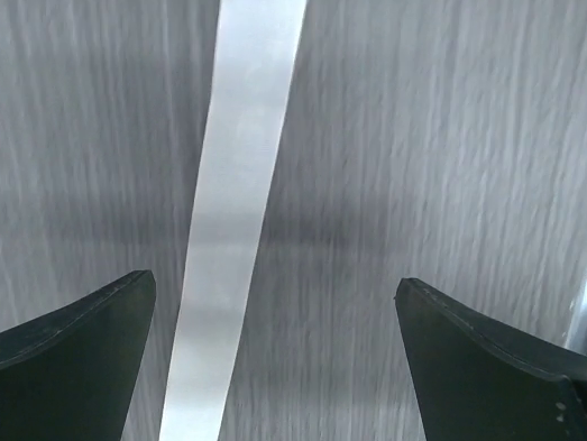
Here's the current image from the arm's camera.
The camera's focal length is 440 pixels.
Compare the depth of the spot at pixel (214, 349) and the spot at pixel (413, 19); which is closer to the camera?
spot at pixel (413, 19)
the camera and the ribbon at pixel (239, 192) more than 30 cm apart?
No
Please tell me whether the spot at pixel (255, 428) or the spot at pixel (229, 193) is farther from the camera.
spot at pixel (255, 428)
